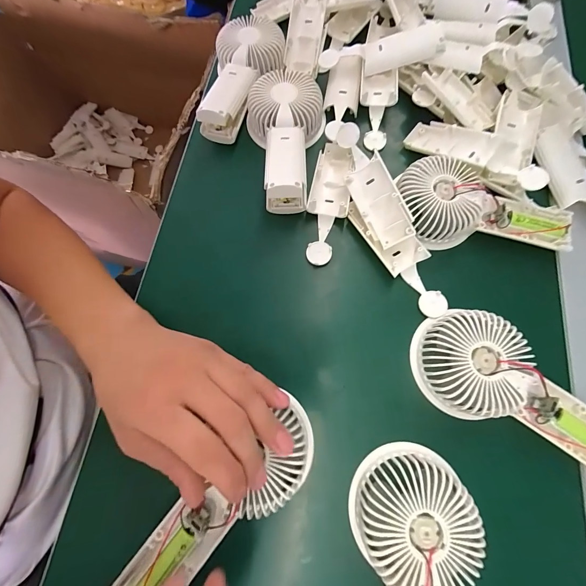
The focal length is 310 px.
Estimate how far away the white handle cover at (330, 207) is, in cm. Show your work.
Opposite edges: (338, 145), (314, 266)
Physical size ≈ 12.6 cm
Apparent size = √((338 − 314)² + (266 − 145)²) = 123 px
Depth = focal length × physical size / apparent size = 310 × 12.6 / 123 = 31.8 cm
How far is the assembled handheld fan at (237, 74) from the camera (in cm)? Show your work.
Opposite edges: (259, 16), (224, 144)
Physical size ≈ 15.0 cm
Apparent size = √((259 − 224)² + (144 − 16)²) = 133 px
Depth = focal length × physical size / apparent size = 310 × 15.0 / 133 = 35.0 cm
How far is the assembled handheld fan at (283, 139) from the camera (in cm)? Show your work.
Opposite edges: (285, 67), (285, 214)
Physical size ≈ 15.4 cm
Apparent size = 214 − 67 = 147 px
Depth = focal length × physical size / apparent size = 310 × 15.4 / 147 = 32.5 cm
